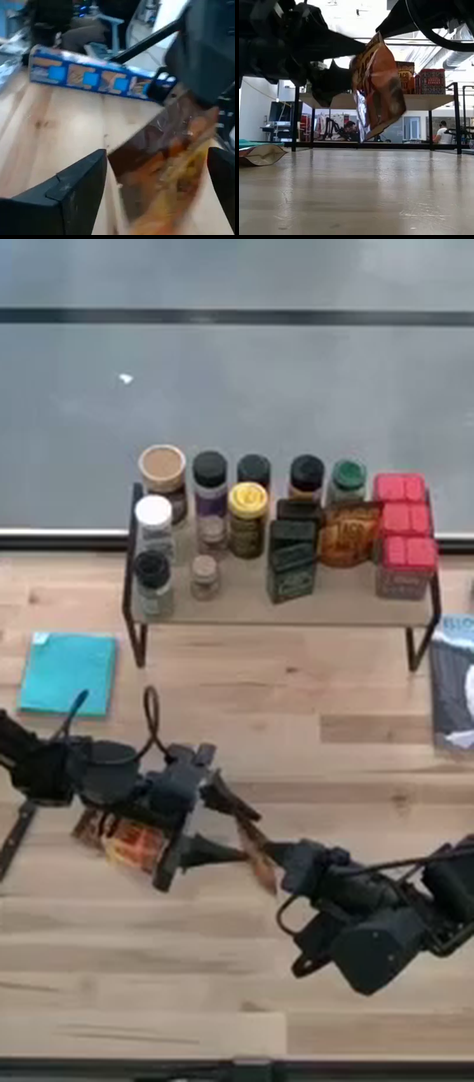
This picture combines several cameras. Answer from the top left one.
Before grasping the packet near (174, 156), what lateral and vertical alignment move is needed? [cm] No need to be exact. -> 1 right, then 0 down
